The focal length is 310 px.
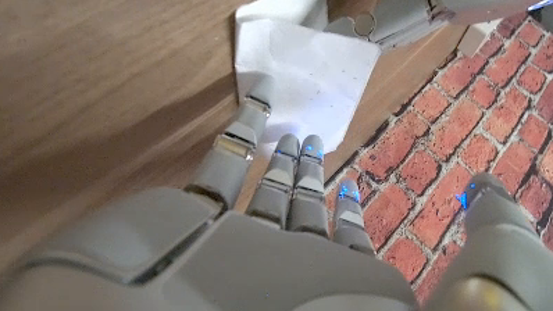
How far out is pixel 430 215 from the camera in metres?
0.498

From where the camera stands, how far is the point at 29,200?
0.487 feet

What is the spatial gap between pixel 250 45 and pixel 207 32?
21mm

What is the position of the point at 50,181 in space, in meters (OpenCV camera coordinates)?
(-0.089, 0.010, 0.149)

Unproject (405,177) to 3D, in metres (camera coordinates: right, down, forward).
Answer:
(0.238, 0.037, 0.533)

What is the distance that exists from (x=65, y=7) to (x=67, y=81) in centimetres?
2.5

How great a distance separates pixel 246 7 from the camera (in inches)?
6.26

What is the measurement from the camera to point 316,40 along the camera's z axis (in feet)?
0.528

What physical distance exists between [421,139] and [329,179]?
0.685 feet

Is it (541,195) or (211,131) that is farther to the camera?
(541,195)

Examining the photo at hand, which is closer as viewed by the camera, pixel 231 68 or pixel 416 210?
pixel 231 68

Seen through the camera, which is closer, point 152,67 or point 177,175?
point 152,67

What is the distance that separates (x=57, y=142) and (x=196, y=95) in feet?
0.196

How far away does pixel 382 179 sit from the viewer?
1.743 ft

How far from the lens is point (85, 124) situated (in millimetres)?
142

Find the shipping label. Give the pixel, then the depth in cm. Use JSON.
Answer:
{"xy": [302, 70], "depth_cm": 17.0}

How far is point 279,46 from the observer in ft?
0.530

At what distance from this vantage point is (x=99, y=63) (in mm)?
130
